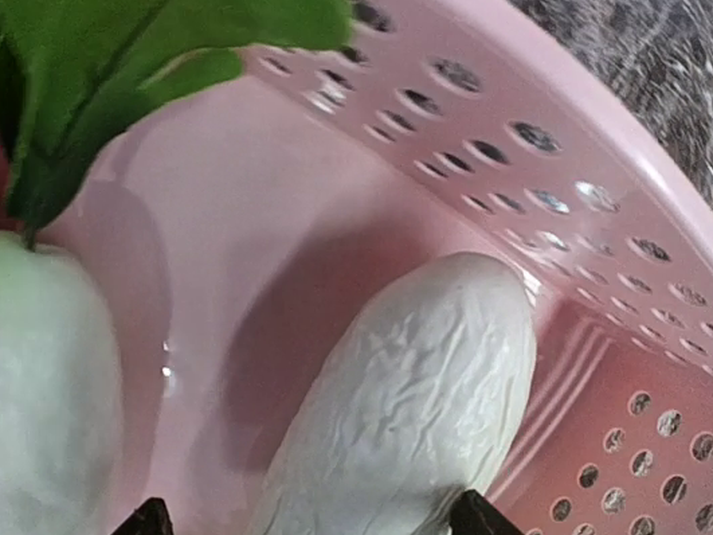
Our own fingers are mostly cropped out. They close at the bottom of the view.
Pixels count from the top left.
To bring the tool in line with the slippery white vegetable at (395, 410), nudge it right.
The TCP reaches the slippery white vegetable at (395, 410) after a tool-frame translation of 1.5 cm right, 2.8 cm up and 0.5 cm forward.
